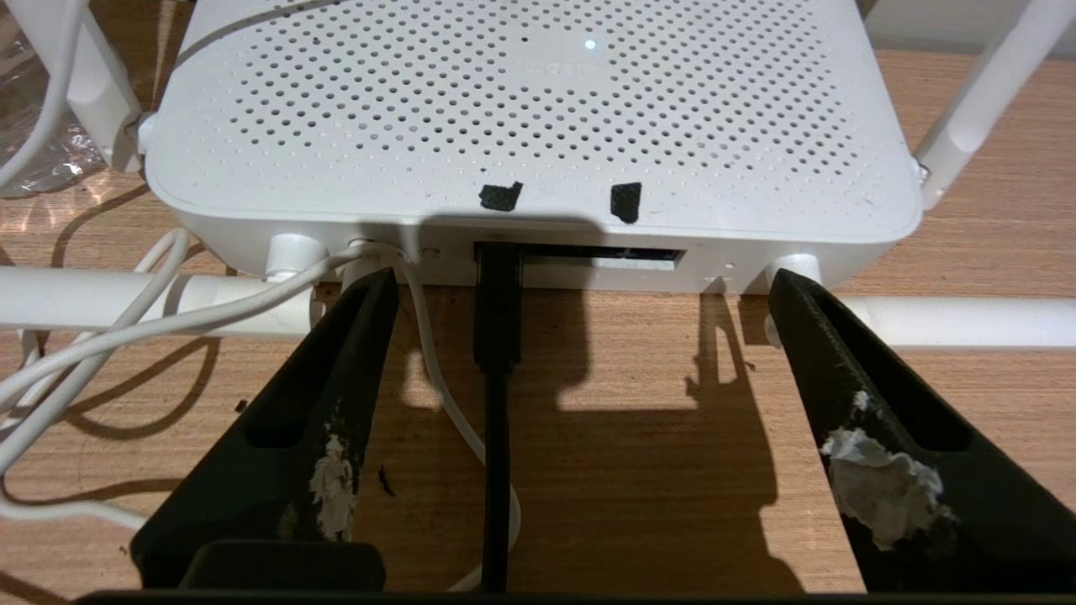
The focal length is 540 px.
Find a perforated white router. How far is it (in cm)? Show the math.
Pixel: (353, 110)
Endpoints: (146, 145), (905, 145)
Size in the image = 905 − 146 = 759 px
Actual size ≈ 19.6 cm
Distance from the camera = focal length × actual size ÷ size in the image = 540 × 19.6 ÷ 759 = 13.9 cm
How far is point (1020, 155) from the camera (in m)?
0.202
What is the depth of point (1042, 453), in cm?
15.3
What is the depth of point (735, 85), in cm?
14.7
